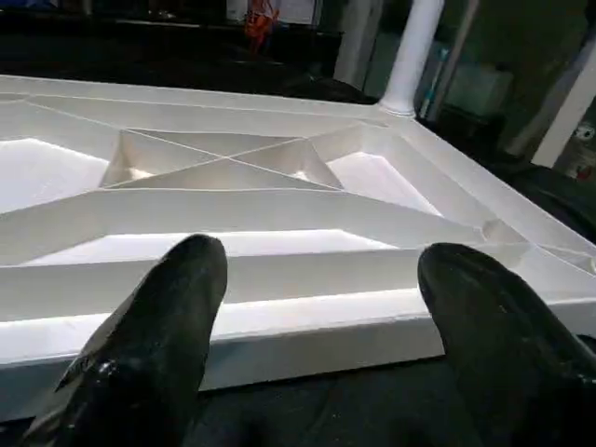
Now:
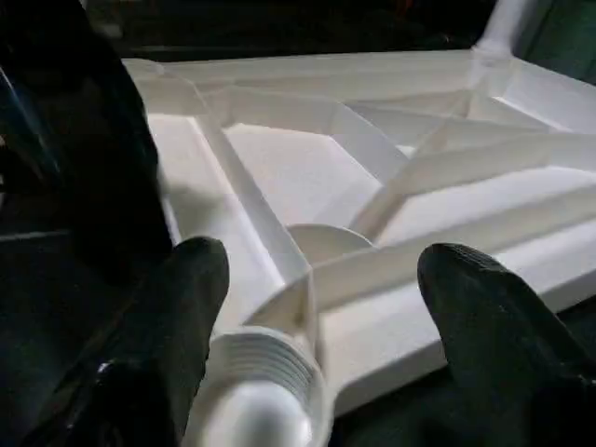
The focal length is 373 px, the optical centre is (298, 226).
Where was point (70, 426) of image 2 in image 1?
on the gripper
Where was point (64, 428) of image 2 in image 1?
on the gripper
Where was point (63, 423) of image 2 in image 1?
on the gripper
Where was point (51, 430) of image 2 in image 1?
on the gripper
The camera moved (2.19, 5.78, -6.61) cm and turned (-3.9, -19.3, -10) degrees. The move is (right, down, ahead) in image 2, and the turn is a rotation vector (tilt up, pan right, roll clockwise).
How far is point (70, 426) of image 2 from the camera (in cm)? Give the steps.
In image 1: it moves with the camera, so can't triangulate
Depth ≈ 5.2 cm
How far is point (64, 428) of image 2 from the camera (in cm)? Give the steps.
In image 1: it moves with the camera, so can't triangulate
Depth ≈ 5.2 cm
